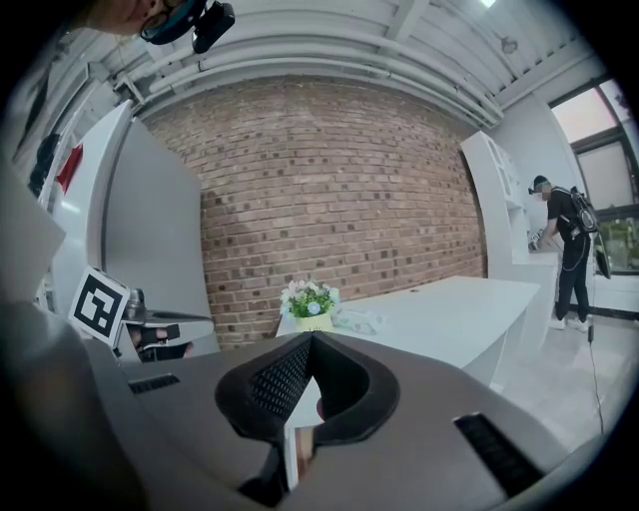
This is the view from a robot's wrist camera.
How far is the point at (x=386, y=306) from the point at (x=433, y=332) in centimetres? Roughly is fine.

27

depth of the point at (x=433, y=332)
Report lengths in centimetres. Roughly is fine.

35

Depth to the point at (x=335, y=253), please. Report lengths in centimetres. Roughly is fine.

79

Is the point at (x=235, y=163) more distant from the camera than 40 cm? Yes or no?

Yes

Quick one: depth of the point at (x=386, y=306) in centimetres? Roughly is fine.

63

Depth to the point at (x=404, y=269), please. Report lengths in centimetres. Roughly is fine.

84

